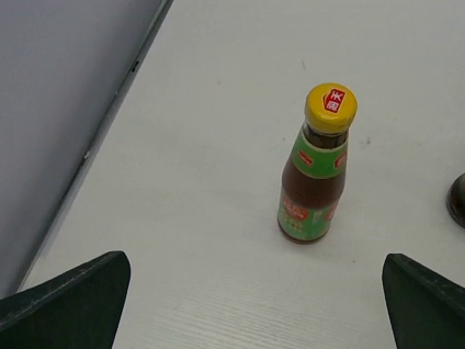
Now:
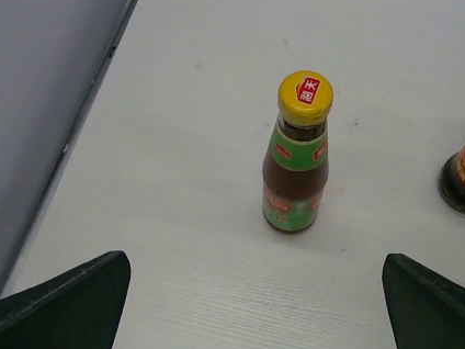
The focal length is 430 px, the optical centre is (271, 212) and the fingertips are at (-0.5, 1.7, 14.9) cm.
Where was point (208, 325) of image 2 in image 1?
[221, 328]
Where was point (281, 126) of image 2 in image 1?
[305, 134]
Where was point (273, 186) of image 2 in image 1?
[292, 193]
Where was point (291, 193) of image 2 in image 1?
[309, 201]
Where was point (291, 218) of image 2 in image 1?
[306, 227]
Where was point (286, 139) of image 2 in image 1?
[310, 146]
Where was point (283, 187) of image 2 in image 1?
[302, 194]
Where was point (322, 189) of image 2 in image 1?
[338, 199]
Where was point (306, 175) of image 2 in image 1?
[325, 183]
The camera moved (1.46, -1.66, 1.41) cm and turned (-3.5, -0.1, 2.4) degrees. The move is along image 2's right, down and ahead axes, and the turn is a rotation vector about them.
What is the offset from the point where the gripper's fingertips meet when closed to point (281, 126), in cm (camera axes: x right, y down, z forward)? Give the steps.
Same point in image 1: (305, 134)
Lens distortion: small
With the camera's turn undone = (305, 134) rotated by (3.5, 0.1, -2.4) degrees = (302, 105)
Parallax in x = 302 - 281 = 21 px
Pixels from centre = 302 - 271 = 31 px
Depth = (focal length × move right - pixels from centre × move ahead) / parallax = (430 × 1.46 - 31 × 1.41) / 21 = (627.8 - 43.71) / 21 = 584.09 / 21 = 27.8 cm
Right of the camera = (x - centre x) × depth / focal length = (281 - 271) × 27.8 / 430 = 0.6 cm
Down from the camera = (y - centre y) × depth / focal length = (126 - 212) × 27.8 / 430 = -5.6 cm
From the fingertips = (right, down, depth) - fingertips = (0.6, -5.6, 27.8) - (-0.5, 1.7, 14.9) = (1.1, -7.3, 12.9) cm
Would closing now pinch that exact spot? no
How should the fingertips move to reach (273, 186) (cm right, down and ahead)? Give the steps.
Same point in image 1: (292, 193)
Lens distortion: small
With the camera's turn undone = (292, 193) rotated by (3.5, 0.1, -2.4) degrees = (291, 166)
Parallax in y = 166 - 186 = -20 px
Pixels from centre = 166 - 212 = -46 px
Depth = (focal length × move down - pixels from centre × move ahead) / parallax = (430 × (-1.66) - (-46) × 1.41) / (-20) = (-713.8 - (-64.86)) / (-20) = -648.94 / (-20) = 32.4 cm
Right of the camera = (x - centre x) × depth / focal length = (273 - 271) × 32.4 / 430 = 0.2 cm
Down from the camera = (y - centre y) × depth / focal length = (186 - 212) × 32.4 / 430 = -2.0 cm
From the fingertips = (right, down, depth) - fingertips = (0.2, -2.0, 32.4) - (-0.5, 1.7, 14.9) = (0.7, -3.7, 17.5) cm
Would closing now pinch that exact spot? no
